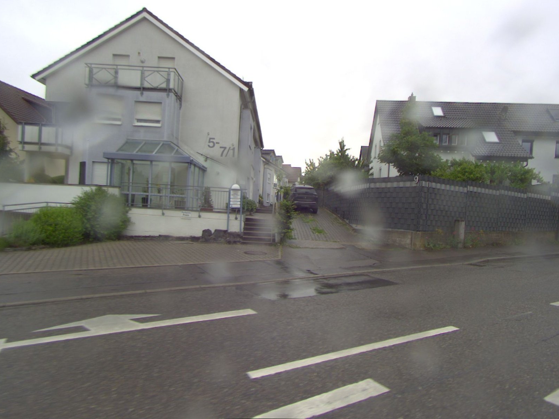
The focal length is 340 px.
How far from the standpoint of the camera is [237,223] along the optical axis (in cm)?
1399

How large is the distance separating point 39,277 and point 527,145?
115ft

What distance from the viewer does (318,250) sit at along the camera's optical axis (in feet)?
37.7

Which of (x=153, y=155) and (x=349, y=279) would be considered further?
(x=153, y=155)

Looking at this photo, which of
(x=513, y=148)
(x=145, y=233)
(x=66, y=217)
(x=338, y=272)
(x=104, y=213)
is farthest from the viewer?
(x=513, y=148)

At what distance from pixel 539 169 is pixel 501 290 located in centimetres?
2844

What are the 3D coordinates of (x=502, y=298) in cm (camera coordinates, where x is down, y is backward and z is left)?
(159, -656, -415)

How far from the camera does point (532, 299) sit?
6463 mm

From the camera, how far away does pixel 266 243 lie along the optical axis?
1248 centimetres

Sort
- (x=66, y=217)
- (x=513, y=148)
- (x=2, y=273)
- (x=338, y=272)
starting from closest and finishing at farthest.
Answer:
1. (x=2, y=273)
2. (x=338, y=272)
3. (x=66, y=217)
4. (x=513, y=148)

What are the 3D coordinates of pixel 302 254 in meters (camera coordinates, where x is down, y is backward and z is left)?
(1.35, -10.89, -0.71)

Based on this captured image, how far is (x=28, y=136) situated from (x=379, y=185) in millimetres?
16841

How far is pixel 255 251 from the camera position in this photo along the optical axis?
1077 cm

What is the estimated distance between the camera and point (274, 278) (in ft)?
41.9

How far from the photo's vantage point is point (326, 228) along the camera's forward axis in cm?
1605

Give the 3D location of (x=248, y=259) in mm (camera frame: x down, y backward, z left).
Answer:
(1334, -9398, 852)

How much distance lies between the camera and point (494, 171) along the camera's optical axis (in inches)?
1000

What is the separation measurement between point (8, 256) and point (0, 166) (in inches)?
418

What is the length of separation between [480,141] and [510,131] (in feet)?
9.73

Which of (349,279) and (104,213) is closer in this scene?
(349,279)

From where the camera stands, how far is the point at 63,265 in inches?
298

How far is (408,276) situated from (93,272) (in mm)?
7135
